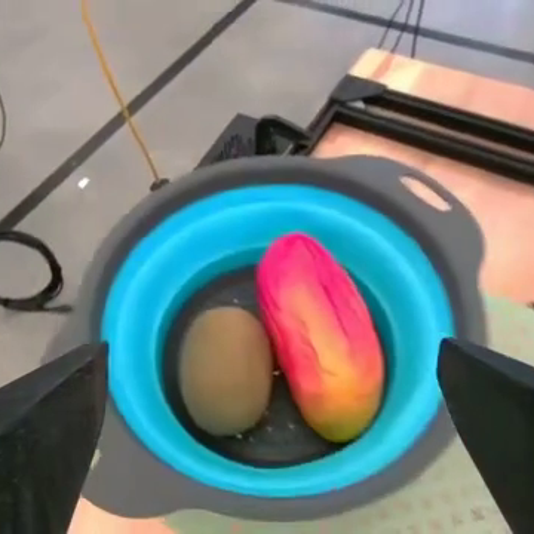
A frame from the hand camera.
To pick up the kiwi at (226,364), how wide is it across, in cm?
I'd say 5.0 cm.
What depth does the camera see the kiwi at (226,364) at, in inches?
Its depth is about 9.9 in.
